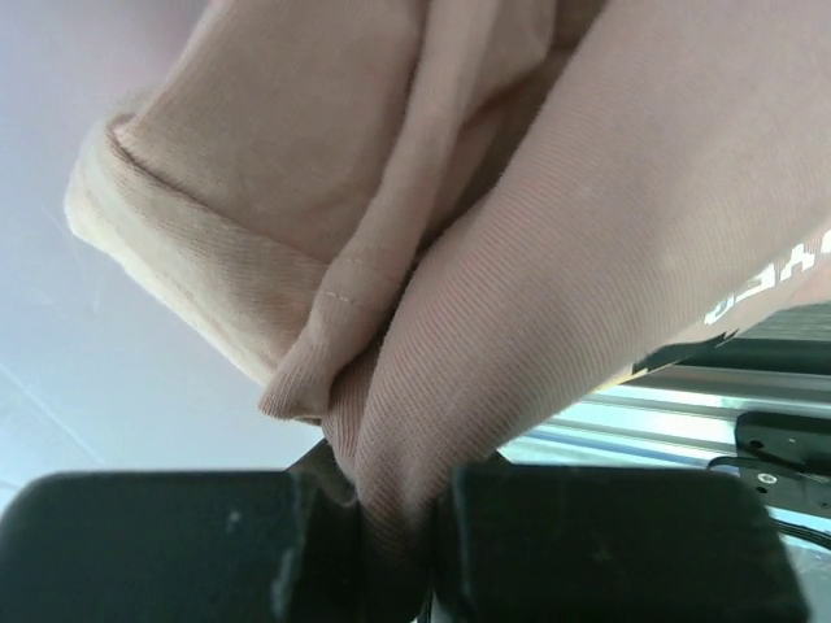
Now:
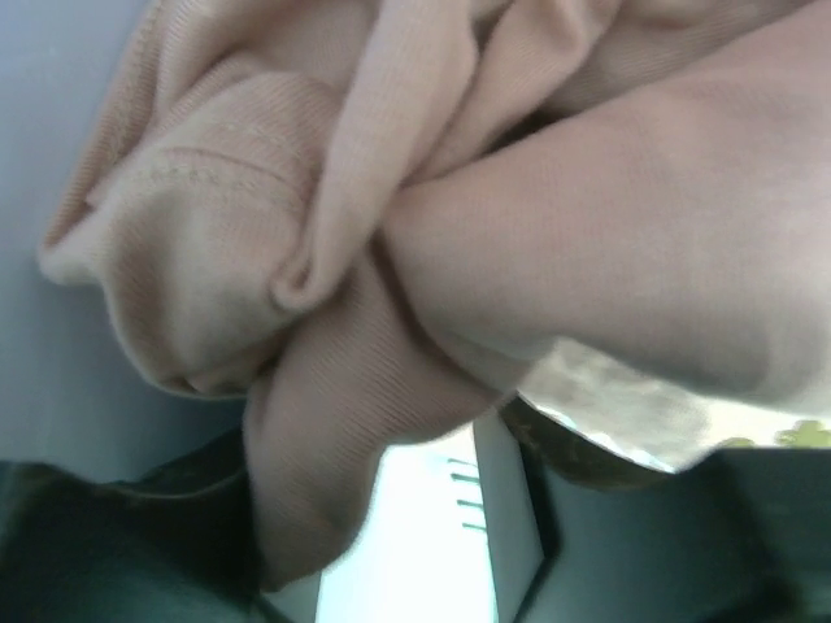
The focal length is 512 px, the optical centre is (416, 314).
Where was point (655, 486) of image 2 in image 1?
on the gripper
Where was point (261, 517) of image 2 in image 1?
on the gripper
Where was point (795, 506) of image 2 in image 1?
on the gripper
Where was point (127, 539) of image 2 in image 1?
on the gripper
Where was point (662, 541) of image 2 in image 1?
on the gripper
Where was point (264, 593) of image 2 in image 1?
on the gripper
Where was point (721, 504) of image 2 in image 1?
on the gripper
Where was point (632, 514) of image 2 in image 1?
on the gripper
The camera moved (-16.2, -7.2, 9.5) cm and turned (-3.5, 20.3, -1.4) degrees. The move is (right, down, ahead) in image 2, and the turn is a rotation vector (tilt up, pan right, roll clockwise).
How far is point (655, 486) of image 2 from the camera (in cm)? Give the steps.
Same point in image 1: it moves with the camera, so can't triangulate
Depth by eye: about 4.1 cm
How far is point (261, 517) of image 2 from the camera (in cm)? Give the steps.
Same point in image 1: it moves with the camera, so can't triangulate
Depth by eye: about 7.4 cm
